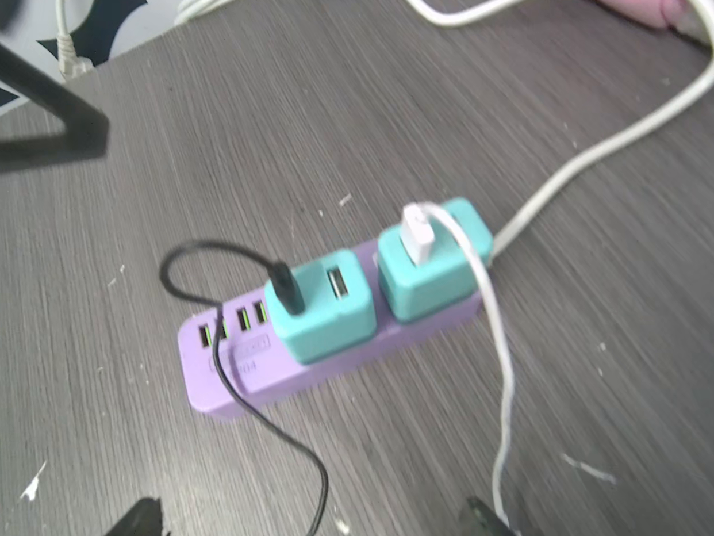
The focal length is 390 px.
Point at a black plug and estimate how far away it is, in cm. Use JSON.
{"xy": [286, 288], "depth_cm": 13.8}
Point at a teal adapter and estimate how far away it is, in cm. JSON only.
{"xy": [336, 322], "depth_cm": 14.9}
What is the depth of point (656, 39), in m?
0.253
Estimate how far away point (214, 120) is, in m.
0.302
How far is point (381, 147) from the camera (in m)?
0.262
